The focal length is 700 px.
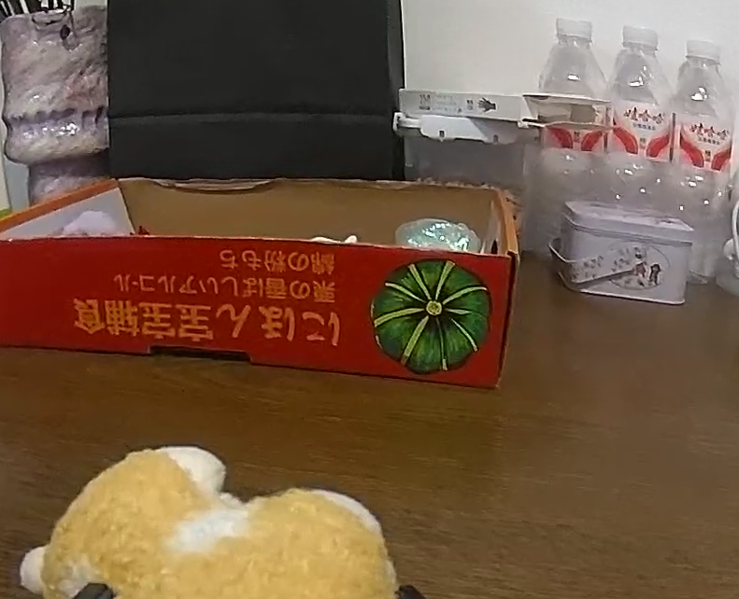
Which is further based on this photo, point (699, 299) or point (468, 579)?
point (699, 299)

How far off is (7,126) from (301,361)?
0.424 metres

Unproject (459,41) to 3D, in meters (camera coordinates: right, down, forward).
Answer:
(0.090, -0.244, 0.620)

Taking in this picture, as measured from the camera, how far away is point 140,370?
352 mm

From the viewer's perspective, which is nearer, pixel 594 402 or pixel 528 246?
pixel 594 402

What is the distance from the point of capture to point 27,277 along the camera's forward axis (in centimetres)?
36.4

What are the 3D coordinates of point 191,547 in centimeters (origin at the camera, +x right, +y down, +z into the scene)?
(-3.4, 4.7, 12.3)

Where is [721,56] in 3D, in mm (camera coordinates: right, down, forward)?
(339, -243, 574)

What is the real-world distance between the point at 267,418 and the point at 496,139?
0.319m

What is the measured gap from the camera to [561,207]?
59.4cm

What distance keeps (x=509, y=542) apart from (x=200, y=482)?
0.125m

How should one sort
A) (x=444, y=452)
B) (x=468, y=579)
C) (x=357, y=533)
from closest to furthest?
(x=357, y=533), (x=468, y=579), (x=444, y=452)

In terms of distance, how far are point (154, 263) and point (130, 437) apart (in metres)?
0.103

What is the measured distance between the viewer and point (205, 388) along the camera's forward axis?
13.17 inches

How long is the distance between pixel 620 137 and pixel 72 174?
19.37 inches

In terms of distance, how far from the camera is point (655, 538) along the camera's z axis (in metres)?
0.233

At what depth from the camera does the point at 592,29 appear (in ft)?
1.946

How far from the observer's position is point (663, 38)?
58.2 centimetres

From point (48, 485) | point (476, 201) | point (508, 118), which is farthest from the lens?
point (476, 201)

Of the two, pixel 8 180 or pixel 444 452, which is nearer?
pixel 444 452

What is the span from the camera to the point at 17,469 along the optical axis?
10.00 inches

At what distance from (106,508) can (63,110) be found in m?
0.525

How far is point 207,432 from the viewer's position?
292mm
